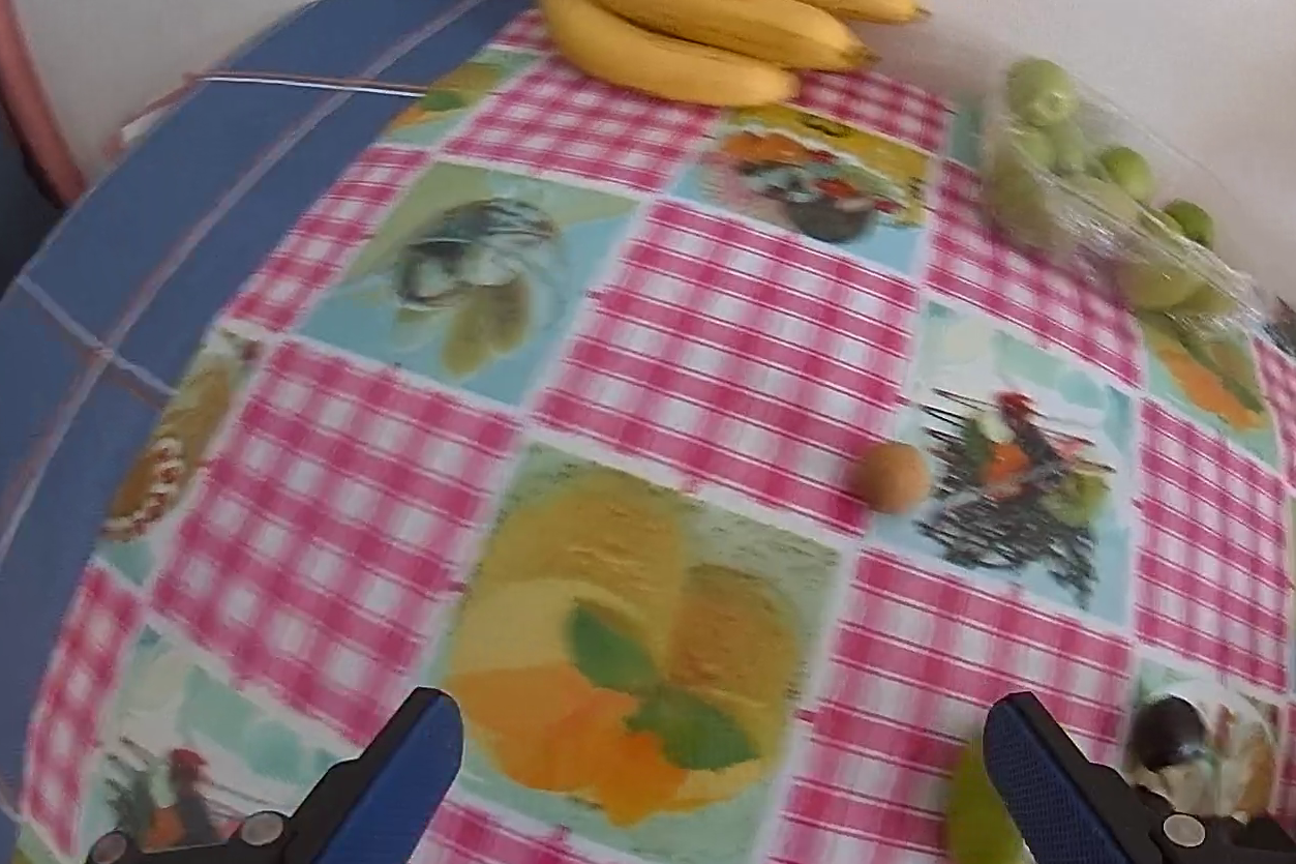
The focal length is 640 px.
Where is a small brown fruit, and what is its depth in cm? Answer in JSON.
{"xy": [890, 476], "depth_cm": 20.5}
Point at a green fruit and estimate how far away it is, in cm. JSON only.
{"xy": [1038, 89], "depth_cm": 25.8}
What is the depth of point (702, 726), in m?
0.186
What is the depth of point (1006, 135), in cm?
23.8
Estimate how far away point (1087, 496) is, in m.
0.235
